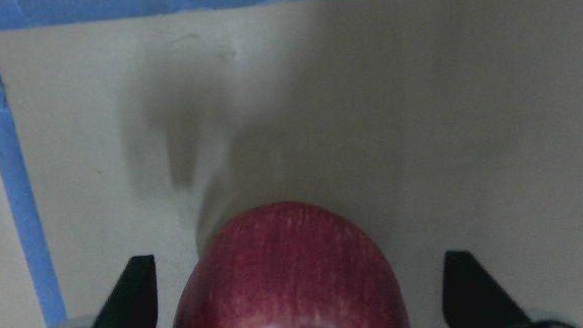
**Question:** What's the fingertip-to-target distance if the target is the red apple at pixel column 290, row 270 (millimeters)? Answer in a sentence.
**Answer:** The straight-line distance between the gripper tips and the red apple at pixel column 290, row 270 is 24 millimeters.

